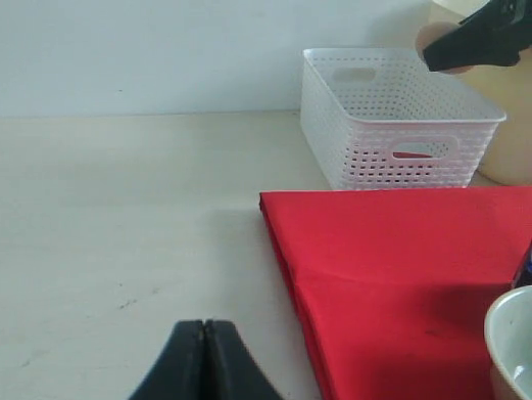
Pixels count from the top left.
<question>Would you say the red cloth located at (394, 273) is left or right of the gripper? Tell me briefly.</question>
<answer>The red cloth located at (394, 273)? right.</answer>
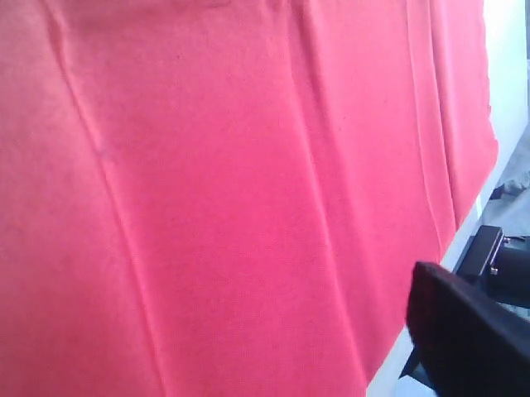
<question>Would you say the red cloth located at (233, 174) is left or right of the gripper? Tell me briefly.</question>
<answer>The red cloth located at (233, 174)? left.</answer>
